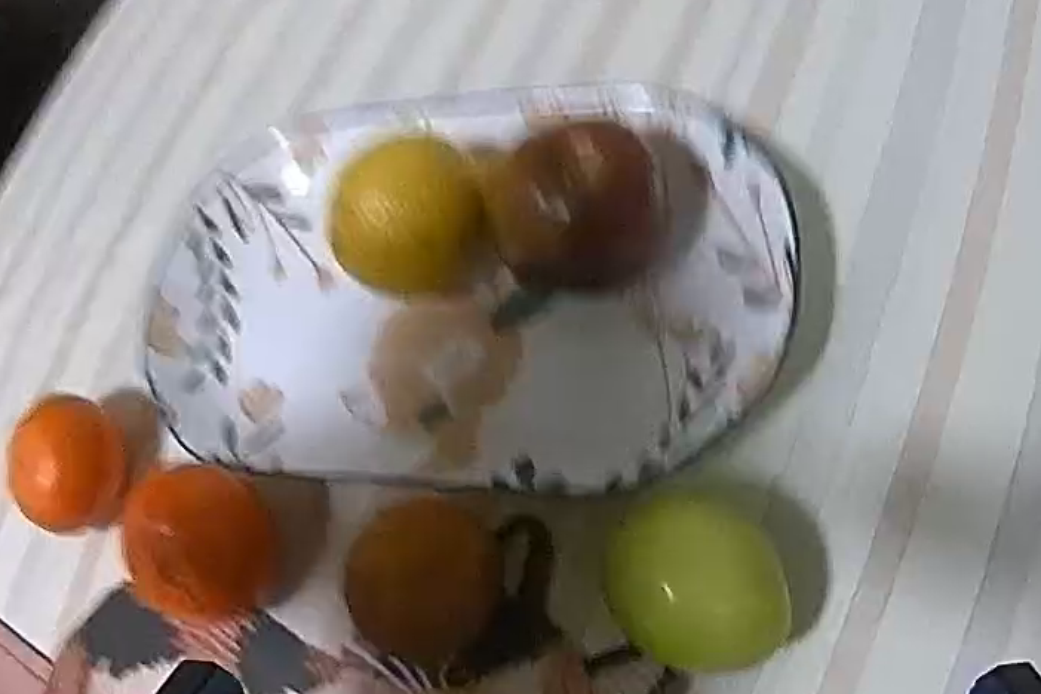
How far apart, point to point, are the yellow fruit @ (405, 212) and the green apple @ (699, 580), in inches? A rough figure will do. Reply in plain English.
The distance separating the yellow fruit @ (405, 212) and the green apple is roughly 6 inches.
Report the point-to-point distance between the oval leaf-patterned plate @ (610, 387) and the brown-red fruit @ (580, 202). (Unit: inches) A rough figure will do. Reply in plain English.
From the oval leaf-patterned plate to the brown-red fruit @ (580, 202) it is 3 inches.
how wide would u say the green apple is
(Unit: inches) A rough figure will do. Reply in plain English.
The green apple has a width of 2 inches.
